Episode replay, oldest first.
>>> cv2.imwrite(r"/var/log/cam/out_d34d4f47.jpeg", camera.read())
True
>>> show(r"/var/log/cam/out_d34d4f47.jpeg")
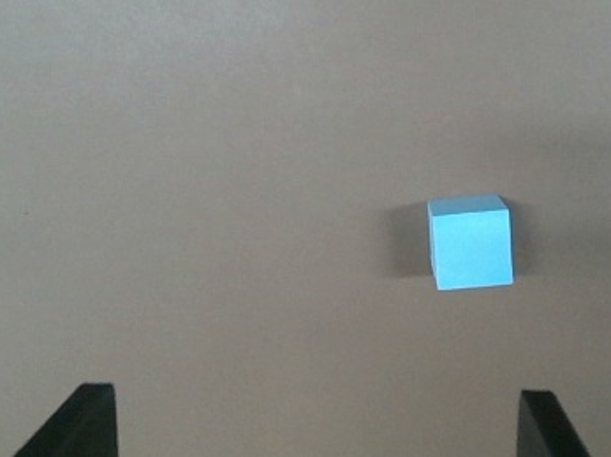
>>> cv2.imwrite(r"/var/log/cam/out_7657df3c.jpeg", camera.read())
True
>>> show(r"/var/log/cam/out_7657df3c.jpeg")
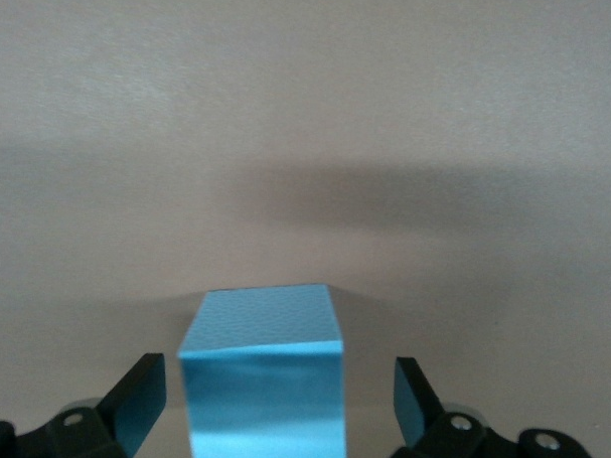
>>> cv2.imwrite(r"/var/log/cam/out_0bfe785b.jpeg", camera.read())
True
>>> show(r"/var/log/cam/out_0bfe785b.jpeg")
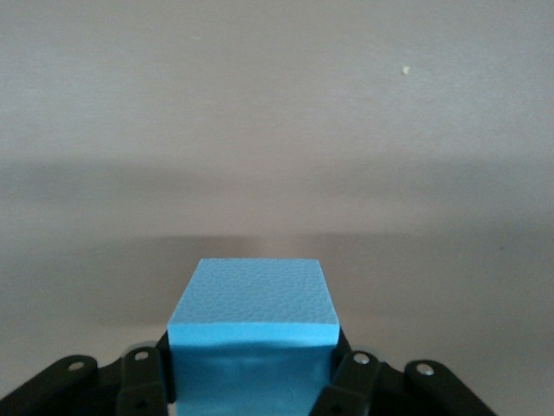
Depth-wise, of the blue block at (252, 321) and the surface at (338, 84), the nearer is the blue block at (252, 321).
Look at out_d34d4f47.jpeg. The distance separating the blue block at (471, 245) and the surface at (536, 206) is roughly 92 mm.
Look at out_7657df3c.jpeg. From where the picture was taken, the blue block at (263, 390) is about 137 mm away.
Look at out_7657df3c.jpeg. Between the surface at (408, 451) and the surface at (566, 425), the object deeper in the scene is the surface at (566, 425).
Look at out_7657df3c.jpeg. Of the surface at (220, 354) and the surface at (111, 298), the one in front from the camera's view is the surface at (220, 354).
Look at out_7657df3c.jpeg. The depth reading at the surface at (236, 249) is 195 mm.
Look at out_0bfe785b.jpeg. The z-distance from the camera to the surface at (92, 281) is 264 mm.
